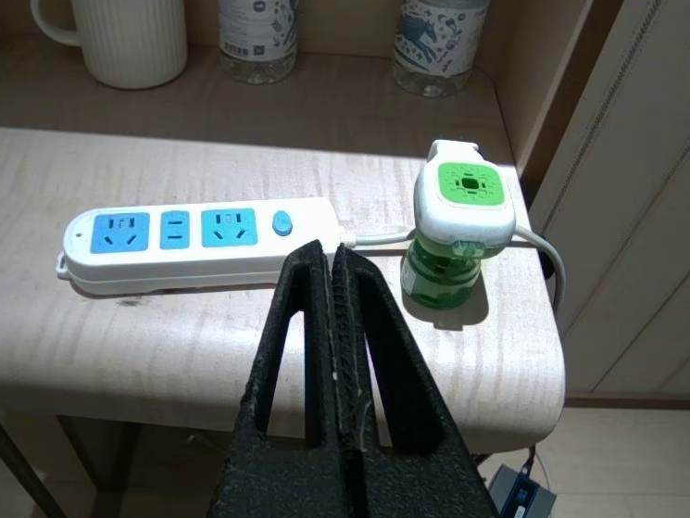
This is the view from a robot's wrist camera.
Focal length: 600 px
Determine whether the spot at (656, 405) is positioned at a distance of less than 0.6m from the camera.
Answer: Nope
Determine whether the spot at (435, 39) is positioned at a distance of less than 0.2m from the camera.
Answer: Nope
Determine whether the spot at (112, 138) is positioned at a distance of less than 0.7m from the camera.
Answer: Yep
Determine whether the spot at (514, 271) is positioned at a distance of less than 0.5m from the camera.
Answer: Yep
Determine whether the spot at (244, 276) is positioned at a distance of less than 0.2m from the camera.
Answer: Nope
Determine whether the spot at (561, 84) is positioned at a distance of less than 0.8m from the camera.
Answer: Yep
